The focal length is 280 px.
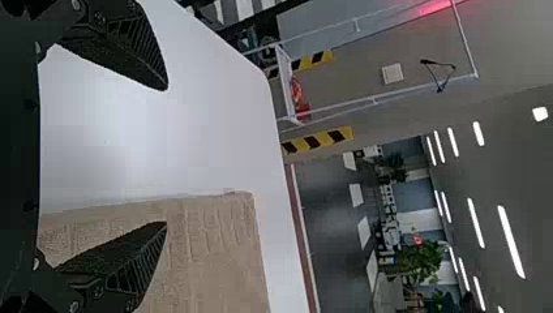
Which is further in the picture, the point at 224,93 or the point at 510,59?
the point at 510,59

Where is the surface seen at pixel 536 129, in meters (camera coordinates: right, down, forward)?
(3.160, -0.310, 3.400)

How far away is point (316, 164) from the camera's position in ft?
13.93

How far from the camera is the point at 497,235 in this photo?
5842 millimetres

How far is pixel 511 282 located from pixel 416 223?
8212mm

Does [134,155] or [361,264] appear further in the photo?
[361,264]

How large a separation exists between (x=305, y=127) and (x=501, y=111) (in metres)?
1.50

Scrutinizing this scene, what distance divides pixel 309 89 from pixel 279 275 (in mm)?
1867

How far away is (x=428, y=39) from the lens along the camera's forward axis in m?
1.89

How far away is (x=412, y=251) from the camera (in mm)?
8531

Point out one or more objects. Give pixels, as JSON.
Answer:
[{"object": "towel", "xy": [209, 248]}]

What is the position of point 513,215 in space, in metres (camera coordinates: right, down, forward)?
(4.033, 1.034, 4.767)

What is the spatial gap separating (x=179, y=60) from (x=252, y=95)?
19.5 cm

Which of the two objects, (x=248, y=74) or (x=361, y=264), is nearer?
(x=248, y=74)

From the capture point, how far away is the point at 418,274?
25.586ft

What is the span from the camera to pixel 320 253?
3.49 m

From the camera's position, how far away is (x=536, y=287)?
451.5 cm

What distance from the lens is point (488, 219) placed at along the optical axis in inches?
242.64
